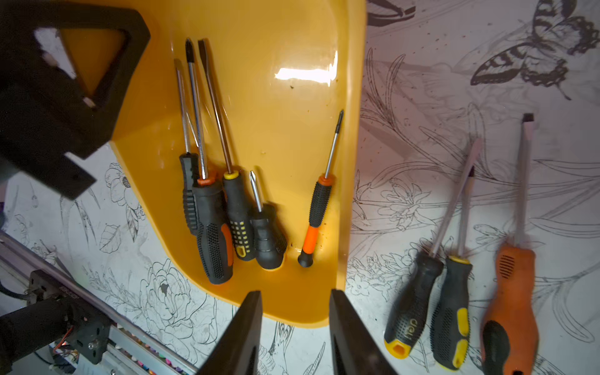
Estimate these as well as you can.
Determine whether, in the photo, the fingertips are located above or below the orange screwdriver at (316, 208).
below

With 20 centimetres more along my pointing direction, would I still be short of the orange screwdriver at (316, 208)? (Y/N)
N

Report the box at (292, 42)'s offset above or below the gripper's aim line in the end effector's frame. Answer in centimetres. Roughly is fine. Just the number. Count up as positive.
10

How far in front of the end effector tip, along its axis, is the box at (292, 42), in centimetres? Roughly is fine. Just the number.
10

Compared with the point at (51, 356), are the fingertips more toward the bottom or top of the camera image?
top

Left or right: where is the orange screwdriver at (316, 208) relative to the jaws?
right

